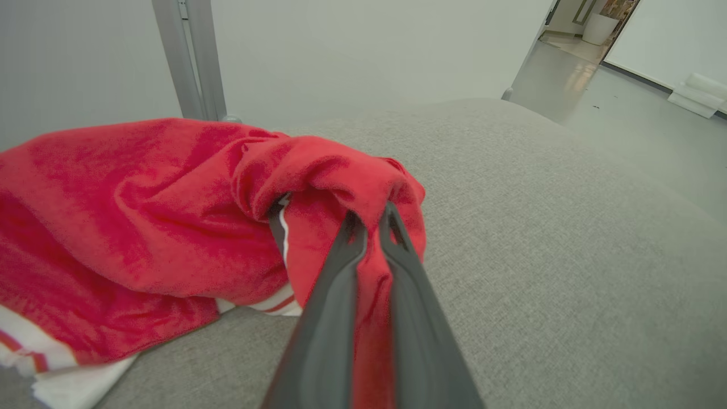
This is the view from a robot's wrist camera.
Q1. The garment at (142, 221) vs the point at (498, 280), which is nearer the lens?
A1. garment at (142, 221)

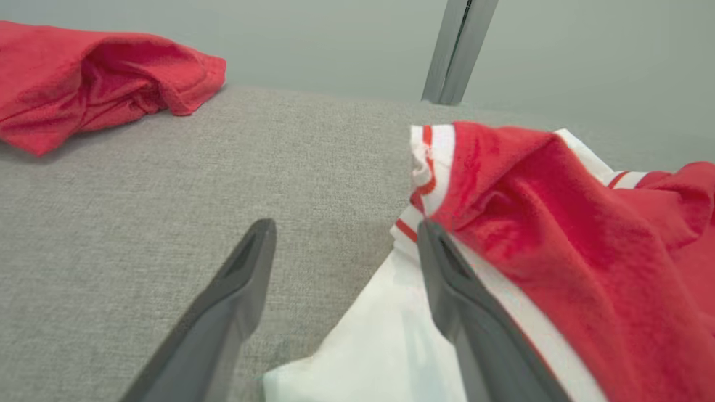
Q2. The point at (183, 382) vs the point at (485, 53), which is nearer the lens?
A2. point at (183, 382)

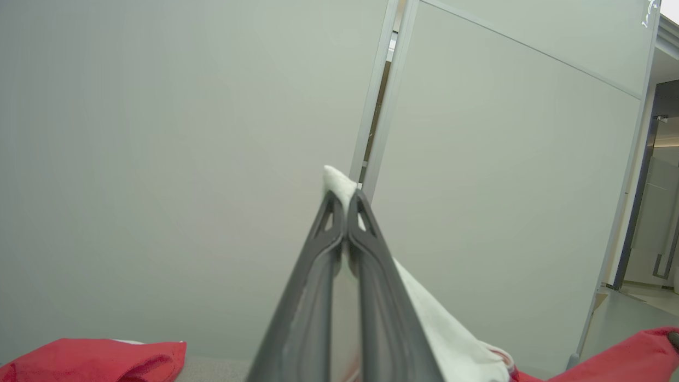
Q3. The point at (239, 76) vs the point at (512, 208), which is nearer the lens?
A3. point at (239, 76)

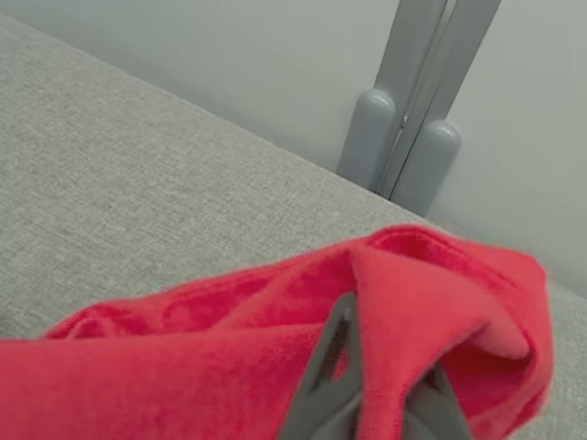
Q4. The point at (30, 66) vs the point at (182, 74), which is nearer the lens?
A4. point at (30, 66)

